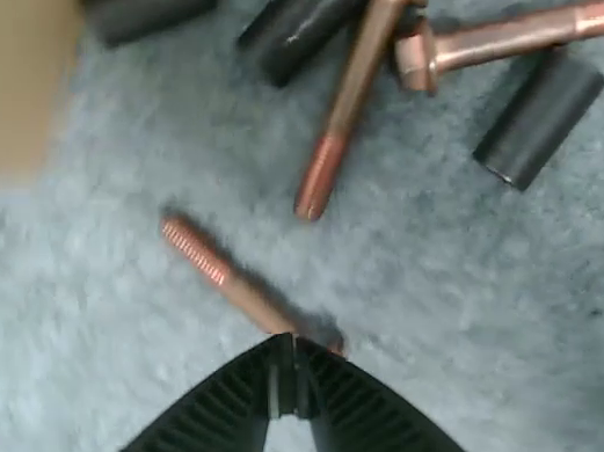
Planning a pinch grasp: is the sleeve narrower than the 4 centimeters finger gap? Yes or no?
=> Yes
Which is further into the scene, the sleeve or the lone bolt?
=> lone bolt
